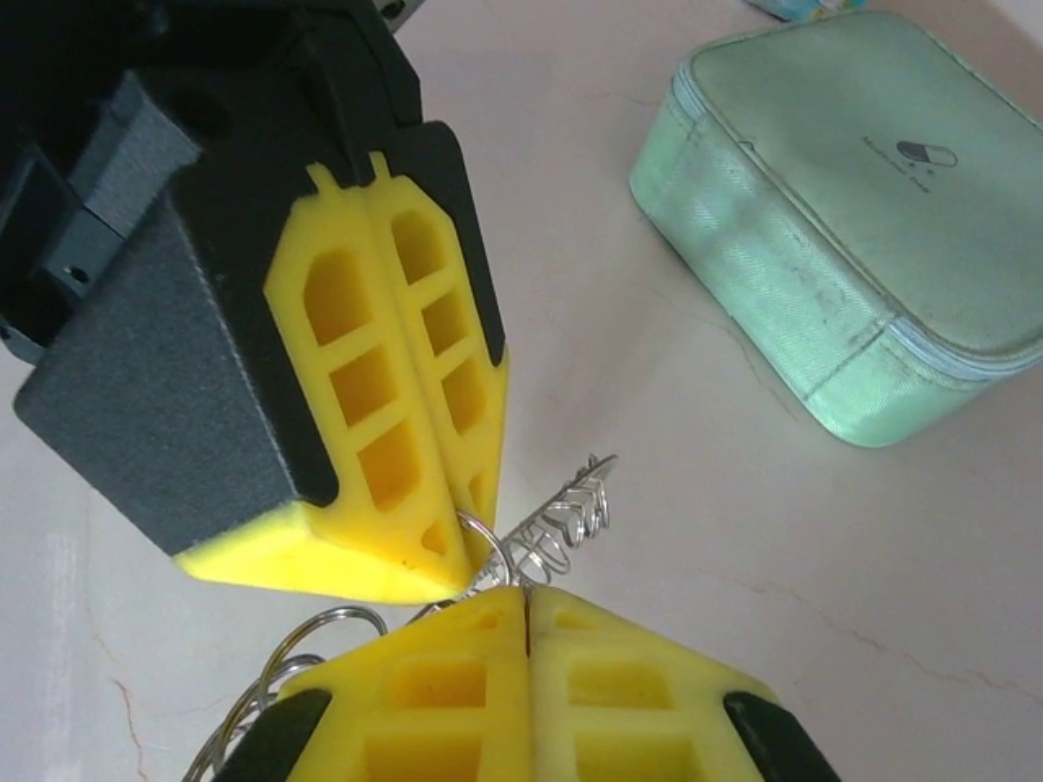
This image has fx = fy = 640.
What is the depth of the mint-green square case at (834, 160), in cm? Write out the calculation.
Actual size ≈ 24.7 cm
Edge pixels: (734, 39), (1011, 374)
Size in pixels = √((1011 − 734)² + (374 − 39)²) = 435 px
Distance = focal length × actual size / size in pixels = 640 × 24.7 / 435 = 36.3 cm
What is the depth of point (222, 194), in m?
0.065
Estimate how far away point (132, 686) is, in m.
0.250
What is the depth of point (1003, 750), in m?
0.302
